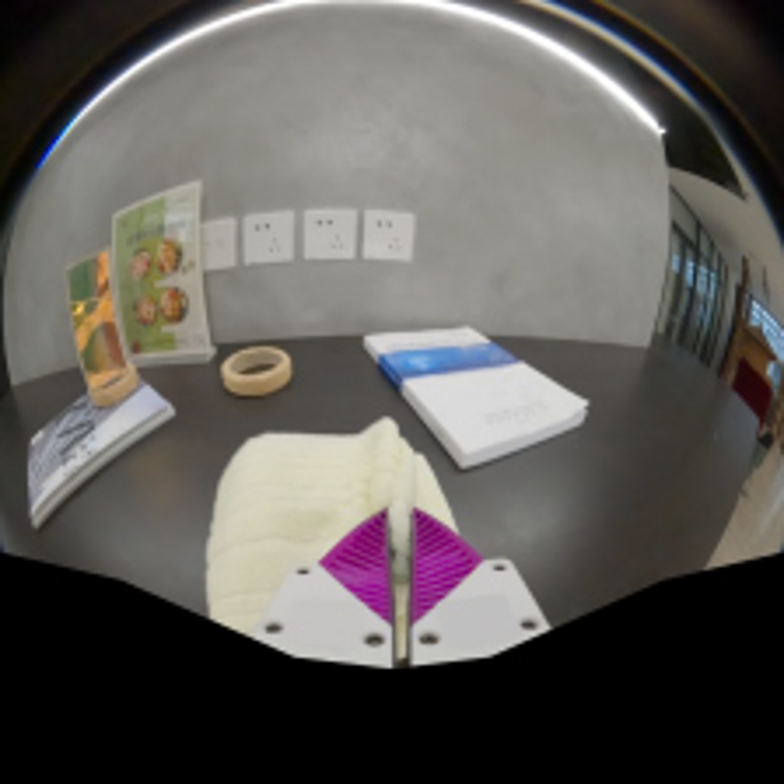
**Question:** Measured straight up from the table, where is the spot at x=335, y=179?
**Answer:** 290 mm

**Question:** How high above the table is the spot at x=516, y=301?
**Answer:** 80 mm

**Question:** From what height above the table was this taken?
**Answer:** 206 mm

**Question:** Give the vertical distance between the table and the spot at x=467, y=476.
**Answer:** 0 mm

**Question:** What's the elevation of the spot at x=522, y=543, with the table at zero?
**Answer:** 0 mm

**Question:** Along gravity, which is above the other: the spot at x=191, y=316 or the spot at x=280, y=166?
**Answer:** the spot at x=280, y=166

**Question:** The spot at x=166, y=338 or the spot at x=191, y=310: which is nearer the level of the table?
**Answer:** the spot at x=166, y=338

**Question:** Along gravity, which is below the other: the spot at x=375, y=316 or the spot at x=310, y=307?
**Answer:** the spot at x=375, y=316

